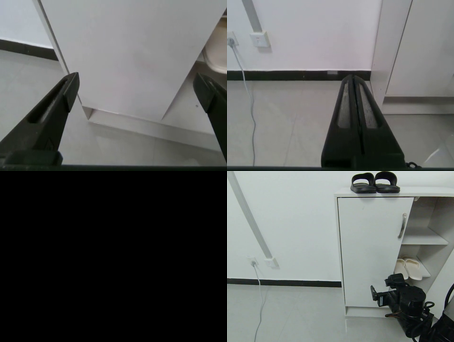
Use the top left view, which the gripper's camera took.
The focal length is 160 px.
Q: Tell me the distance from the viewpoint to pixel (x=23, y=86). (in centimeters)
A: That's 74.1 centimeters.
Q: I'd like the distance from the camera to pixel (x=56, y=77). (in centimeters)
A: That's 74.8 centimeters.
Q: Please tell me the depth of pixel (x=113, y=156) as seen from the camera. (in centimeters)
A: 52.4 centimeters.
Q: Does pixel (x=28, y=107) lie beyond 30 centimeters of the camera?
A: yes
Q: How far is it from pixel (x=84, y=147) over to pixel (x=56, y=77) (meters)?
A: It's about 0.362 meters.
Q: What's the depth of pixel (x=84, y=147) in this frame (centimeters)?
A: I'd estimate 55.0 centimeters.
